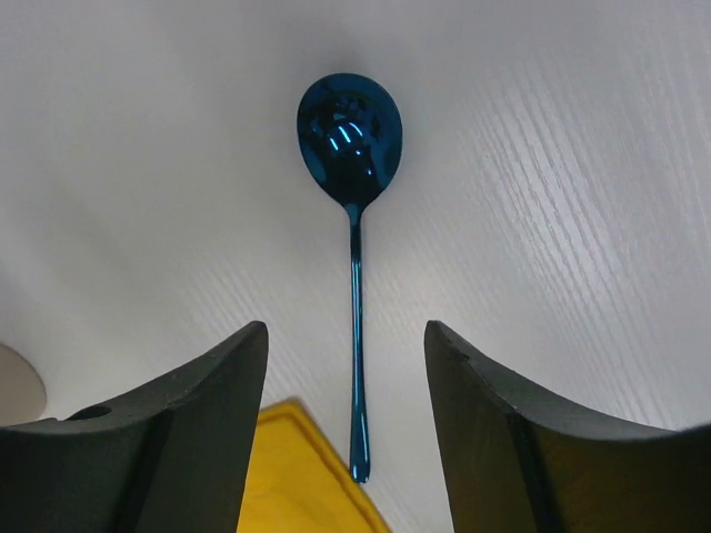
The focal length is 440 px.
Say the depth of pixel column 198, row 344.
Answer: 8.7 inches
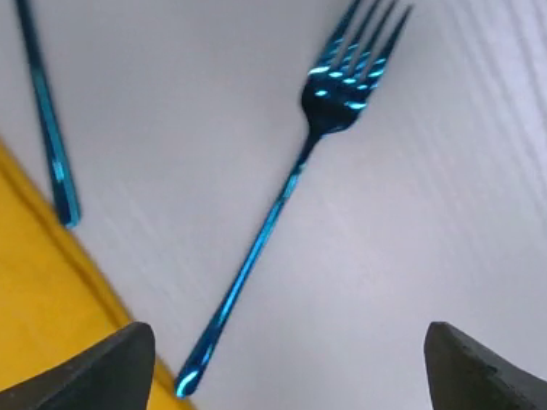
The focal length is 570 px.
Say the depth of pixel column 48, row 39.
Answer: 9.1 inches
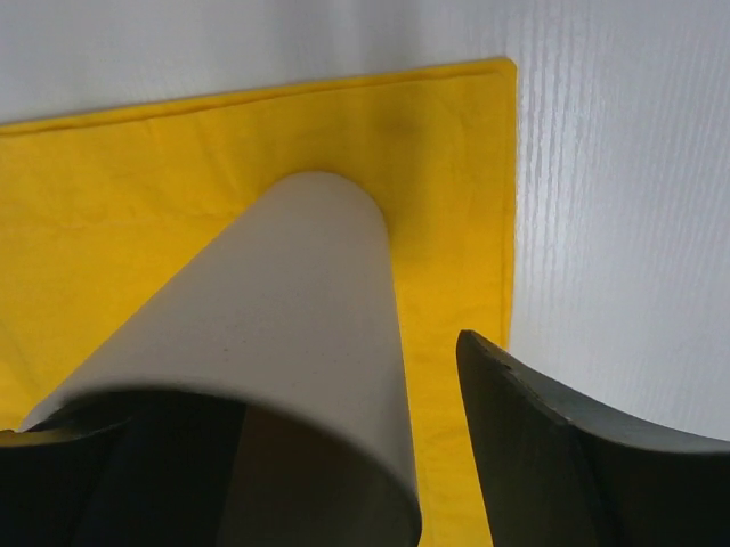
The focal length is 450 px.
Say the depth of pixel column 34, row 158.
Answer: 7.6 inches
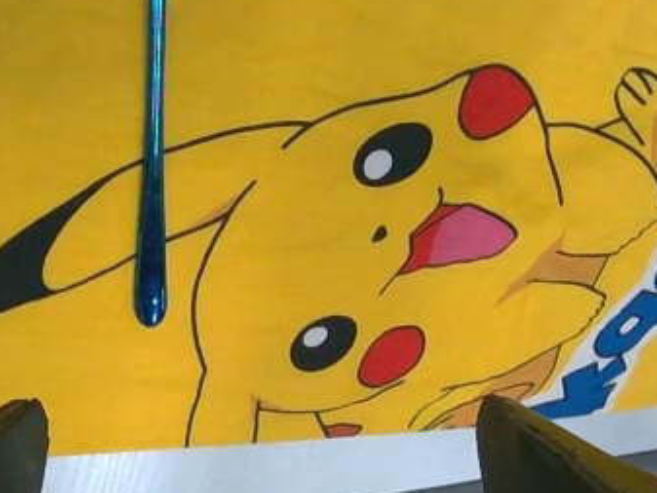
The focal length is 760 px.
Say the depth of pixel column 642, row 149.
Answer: 13.2 inches
